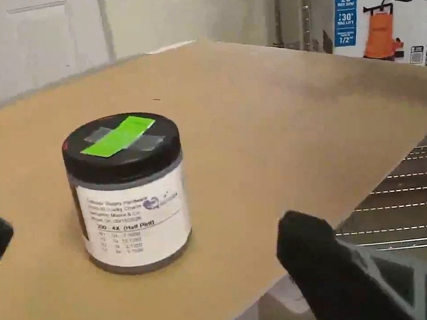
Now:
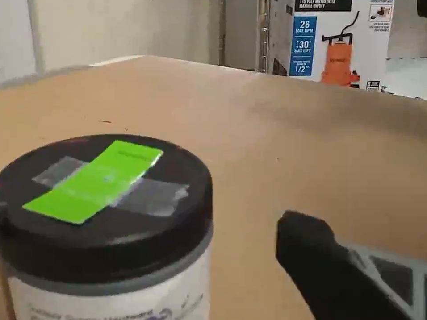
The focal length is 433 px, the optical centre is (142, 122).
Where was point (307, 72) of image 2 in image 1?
[351, 42]
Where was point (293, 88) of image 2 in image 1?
[314, 62]
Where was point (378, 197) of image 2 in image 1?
[346, 144]
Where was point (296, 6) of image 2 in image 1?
out of view
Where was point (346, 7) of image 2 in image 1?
out of view
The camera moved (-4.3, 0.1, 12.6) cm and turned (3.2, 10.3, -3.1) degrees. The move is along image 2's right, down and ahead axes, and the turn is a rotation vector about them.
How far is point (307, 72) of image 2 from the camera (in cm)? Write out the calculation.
Match in image 1: (351, 42)
Lens distortion: too large to triangulate
Depth by eye ≈ 84.9 cm
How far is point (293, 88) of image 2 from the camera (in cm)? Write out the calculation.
Match in image 1: (314, 62)
Lens distortion: small
Without the rotation = (314, 62) rotated by (-3.2, -10.3, 3.1) degrees = (231, 96)
Disparity in x = 231 - 293 = -62 px
Pixels from centre = 231 - 142 = 89 px
Depth = (focal length × move right - pixels from centre × move ahead) / disparity = (433 × (-4.3) - 89 × 12.6) / (-62) = (-1861.9 - 1121.4) / (-62) = -2983.3 / (-62) = 48.1 cm
